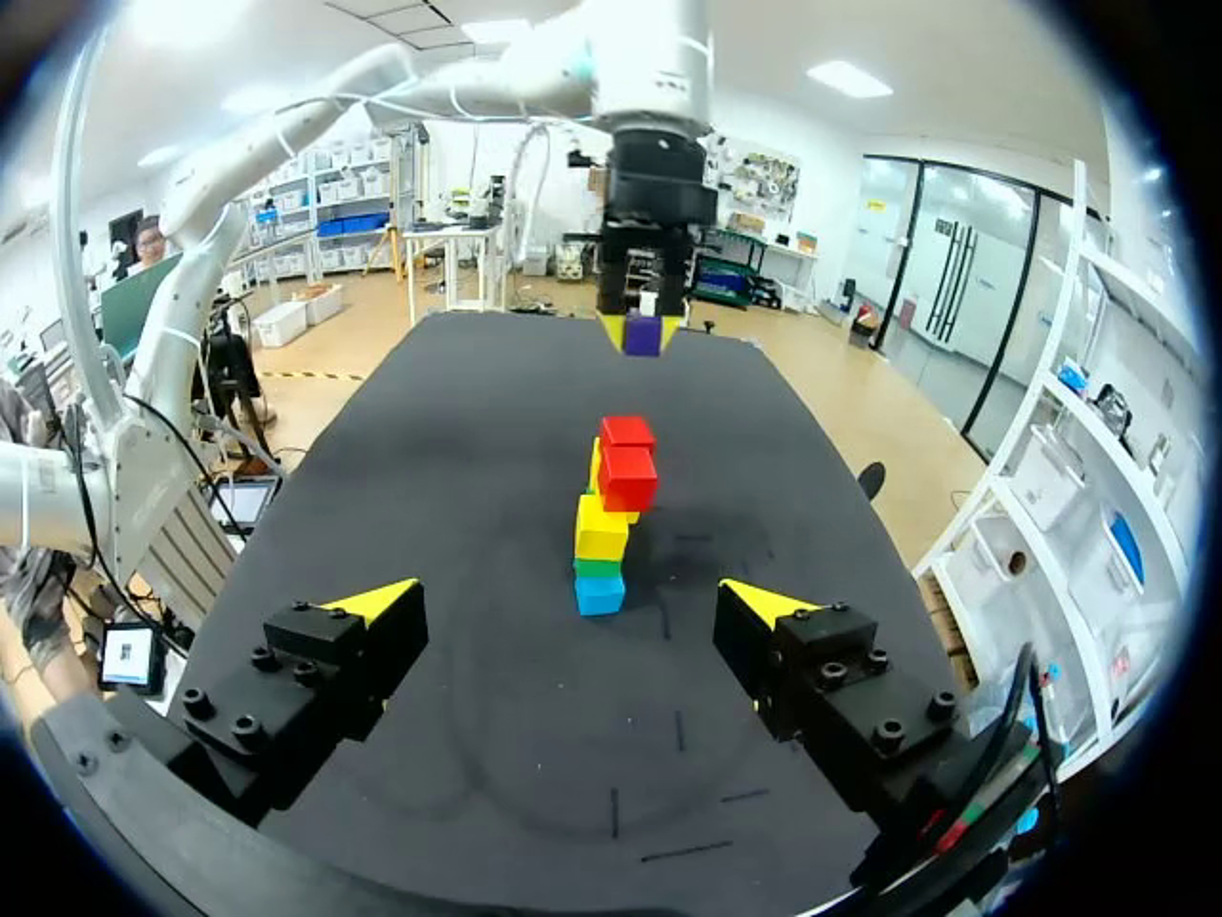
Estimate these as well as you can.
From this photo, how wide is the yellow cube at (x=600, y=539)?
Answer: About 31 millimeters, judging by the image.
How wide is the red cube at (x=625, y=472), for grasping purposes?
Answer: I'd say 33 millimeters.
Which is closest to the camera between the purple cube at (x=642, y=329) and the yellow cube at (x=600, y=539)?
Answer: The yellow cube, by the look of it.
